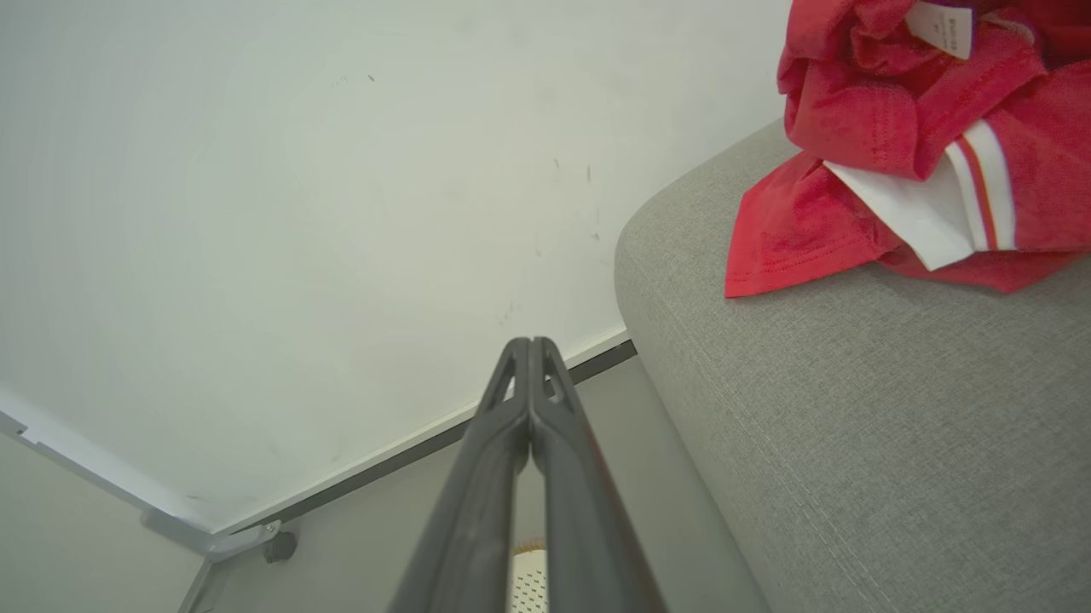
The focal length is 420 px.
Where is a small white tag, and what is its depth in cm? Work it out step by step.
Position in the image: (941, 24)
Opposite edges: (907, 25), (972, 34)
Size in pixels = √((972 - 907)² + (34 - 25)²) = 66 px
Physical size ≈ 2.6 cm
Depth = focal length × physical size / size in pixels = 420 × 2.6 / 66 = 16.5 cm
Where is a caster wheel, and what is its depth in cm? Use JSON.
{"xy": [278, 547], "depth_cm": 82.0}
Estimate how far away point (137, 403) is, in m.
0.721
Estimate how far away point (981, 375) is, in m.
0.166
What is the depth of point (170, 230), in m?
0.568
